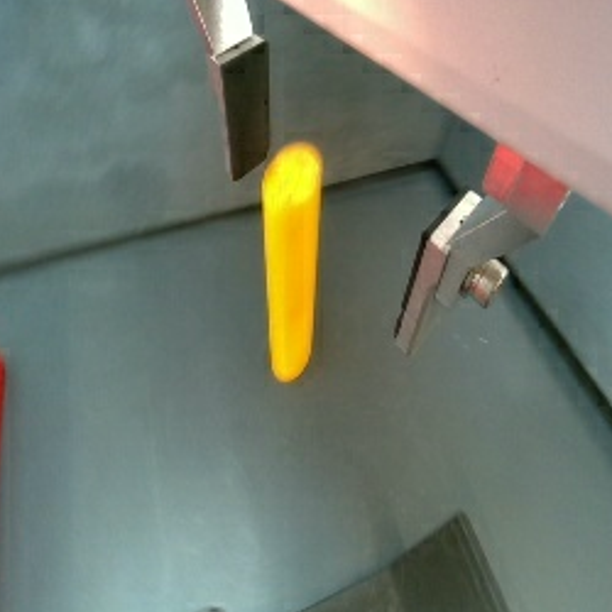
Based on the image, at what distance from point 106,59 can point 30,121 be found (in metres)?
0.06

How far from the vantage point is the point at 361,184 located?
32.1 centimetres

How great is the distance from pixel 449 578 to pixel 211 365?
150 mm

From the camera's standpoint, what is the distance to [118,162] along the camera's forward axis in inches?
10.53

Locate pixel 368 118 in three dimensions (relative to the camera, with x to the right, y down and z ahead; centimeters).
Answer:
(5.0, -11.4, 31.2)

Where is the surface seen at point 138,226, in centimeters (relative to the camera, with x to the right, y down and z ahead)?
(-12.3, -4.4, 27.7)

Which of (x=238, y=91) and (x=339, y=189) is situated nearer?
(x=238, y=91)

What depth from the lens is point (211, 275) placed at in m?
0.27

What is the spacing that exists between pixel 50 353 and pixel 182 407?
0.299ft

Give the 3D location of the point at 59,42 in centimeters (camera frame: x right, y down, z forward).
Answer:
(-16.3, -13.1, 24.9)

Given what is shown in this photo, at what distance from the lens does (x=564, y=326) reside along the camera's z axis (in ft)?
0.79

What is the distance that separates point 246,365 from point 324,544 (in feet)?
0.29

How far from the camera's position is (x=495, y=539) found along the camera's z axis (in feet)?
0.62

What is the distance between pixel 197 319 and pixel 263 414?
2.71 inches

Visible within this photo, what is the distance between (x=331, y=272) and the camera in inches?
10.73

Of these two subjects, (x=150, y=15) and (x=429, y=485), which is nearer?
(x=429, y=485)

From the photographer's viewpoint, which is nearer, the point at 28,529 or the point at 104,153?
the point at 28,529

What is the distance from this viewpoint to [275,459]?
0.21 metres

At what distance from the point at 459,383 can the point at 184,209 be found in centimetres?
21.0

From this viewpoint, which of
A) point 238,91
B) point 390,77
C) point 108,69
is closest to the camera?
point 238,91

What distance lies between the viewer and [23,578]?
0.567ft

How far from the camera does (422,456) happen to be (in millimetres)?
210

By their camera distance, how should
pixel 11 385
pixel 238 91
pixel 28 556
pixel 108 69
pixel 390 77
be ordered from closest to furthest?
pixel 238 91, pixel 28 556, pixel 11 385, pixel 108 69, pixel 390 77
